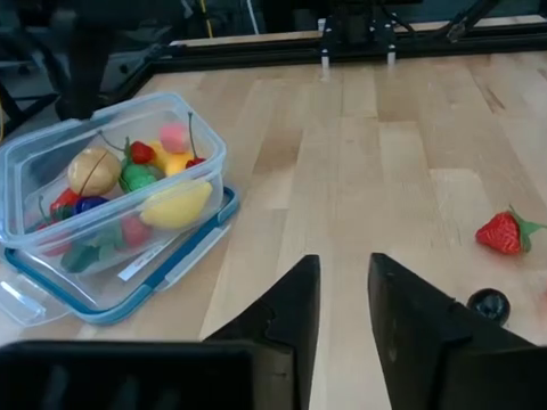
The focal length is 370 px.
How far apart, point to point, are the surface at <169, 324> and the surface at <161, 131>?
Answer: 18.0 cm.
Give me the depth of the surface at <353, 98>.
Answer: 50.0 cm.
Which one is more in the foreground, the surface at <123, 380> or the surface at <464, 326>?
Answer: The surface at <123, 380>.
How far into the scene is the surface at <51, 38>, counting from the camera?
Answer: 28.5 cm.
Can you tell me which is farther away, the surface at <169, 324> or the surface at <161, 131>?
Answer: The surface at <161, 131>.
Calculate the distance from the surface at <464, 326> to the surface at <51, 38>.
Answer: 32.7 cm.
